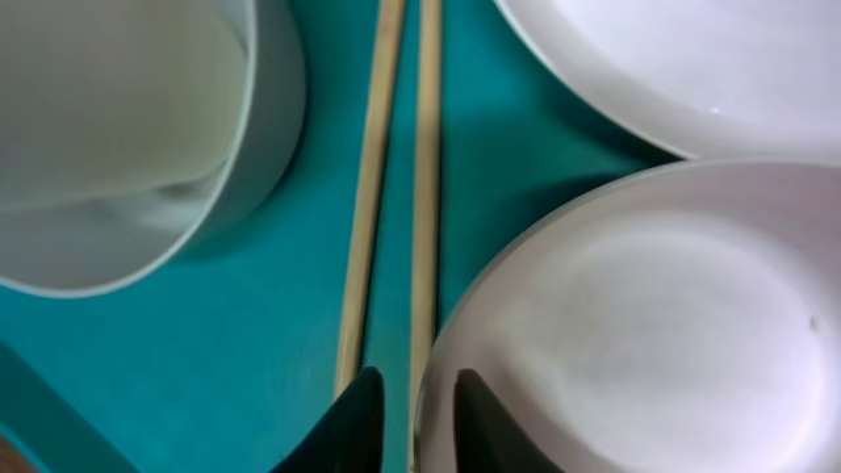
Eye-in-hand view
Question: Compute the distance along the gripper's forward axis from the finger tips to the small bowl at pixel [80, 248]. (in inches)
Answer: That'd be 1.4 inches.

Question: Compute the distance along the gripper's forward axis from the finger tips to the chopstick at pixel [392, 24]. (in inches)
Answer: That'd be 2.6 inches.

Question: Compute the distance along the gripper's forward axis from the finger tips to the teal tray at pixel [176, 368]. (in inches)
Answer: That'd be 2.1 inches.

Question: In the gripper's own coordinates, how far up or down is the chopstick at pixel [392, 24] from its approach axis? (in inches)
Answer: You'd move 3.0 inches up.

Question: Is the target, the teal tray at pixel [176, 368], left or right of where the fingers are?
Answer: My answer: left.

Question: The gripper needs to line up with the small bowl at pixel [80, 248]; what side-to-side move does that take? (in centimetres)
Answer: From here, 9.6 centimetres left.

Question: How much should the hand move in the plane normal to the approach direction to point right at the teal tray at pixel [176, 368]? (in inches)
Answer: The gripper should go 3.6 inches left and 1.6 inches down.

